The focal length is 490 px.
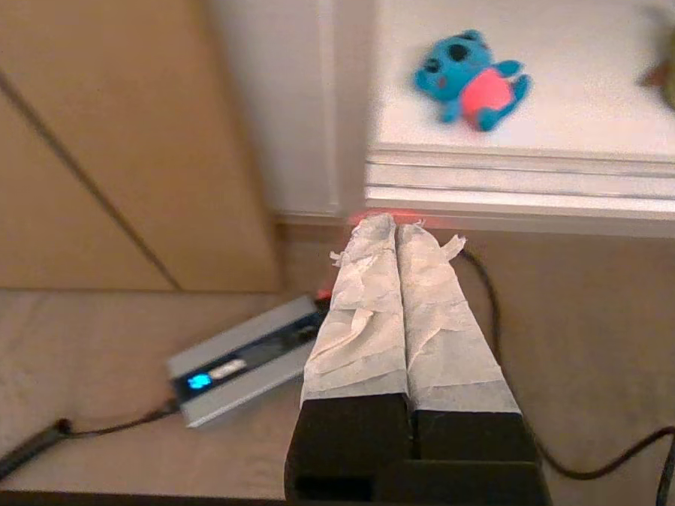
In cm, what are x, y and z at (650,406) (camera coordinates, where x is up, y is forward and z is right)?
(-21.8, 68.2, 44.4)

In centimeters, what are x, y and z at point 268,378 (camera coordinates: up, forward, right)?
(-16.7, 65.3, -9.2)

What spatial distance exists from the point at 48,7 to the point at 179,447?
21.91 inches

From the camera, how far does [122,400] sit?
693 mm

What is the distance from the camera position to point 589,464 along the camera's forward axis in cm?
65.1

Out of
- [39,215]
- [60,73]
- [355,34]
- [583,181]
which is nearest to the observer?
[60,73]

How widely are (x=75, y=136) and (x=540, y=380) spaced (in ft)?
2.136

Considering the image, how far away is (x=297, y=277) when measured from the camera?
0.768 meters

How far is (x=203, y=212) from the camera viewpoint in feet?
1.709

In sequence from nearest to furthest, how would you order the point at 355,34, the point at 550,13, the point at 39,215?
1. the point at 355,34
2. the point at 39,215
3. the point at 550,13

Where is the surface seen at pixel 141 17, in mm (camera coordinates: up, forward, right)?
(146, 303, -122)

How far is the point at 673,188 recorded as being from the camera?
29.43 inches

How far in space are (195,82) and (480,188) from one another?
1.684 ft

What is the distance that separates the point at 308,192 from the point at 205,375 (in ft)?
0.941

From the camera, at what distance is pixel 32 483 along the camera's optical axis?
25.56 inches

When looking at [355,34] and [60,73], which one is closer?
[60,73]

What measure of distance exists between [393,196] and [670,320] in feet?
1.524

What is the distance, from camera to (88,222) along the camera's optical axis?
0.546 m

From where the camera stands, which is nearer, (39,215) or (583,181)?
(39,215)

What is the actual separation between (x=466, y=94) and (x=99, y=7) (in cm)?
57.3

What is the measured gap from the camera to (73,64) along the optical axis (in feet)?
1.110

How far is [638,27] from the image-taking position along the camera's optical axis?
0.875 meters

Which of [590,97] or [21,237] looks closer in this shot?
[21,237]
